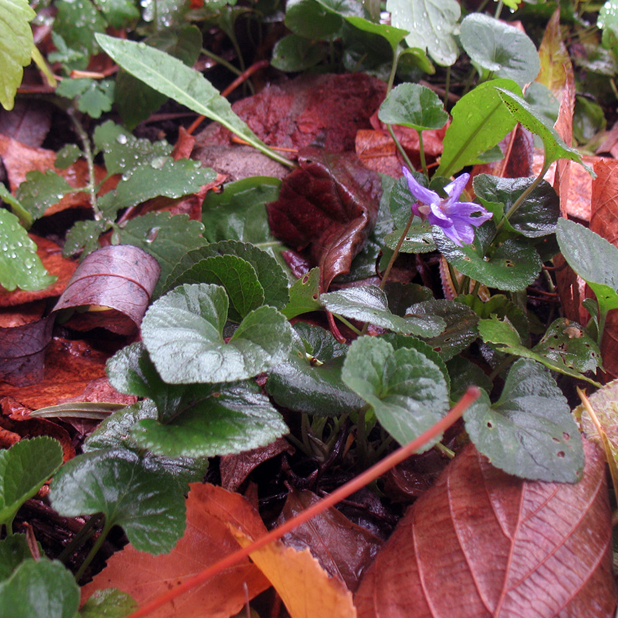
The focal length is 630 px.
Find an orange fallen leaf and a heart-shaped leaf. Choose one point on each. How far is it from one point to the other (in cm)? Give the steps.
Orange fallen leaf: at (193, 560), depth: about 13.9 cm
Heart-shaped leaf: at (128, 495), depth: about 13.3 cm
Difference in the image plane: about 2.0 cm
Depth difference = 13.9 - 13.3 = 0.6 cm
Total distance = sqrt(difference in the image plane^2 + depth difference^2) = sqrt(2.0^2 + 0.6^2) = 2.1 cm
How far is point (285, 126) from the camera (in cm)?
25.6
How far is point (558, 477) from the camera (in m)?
0.130
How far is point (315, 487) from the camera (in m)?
0.157
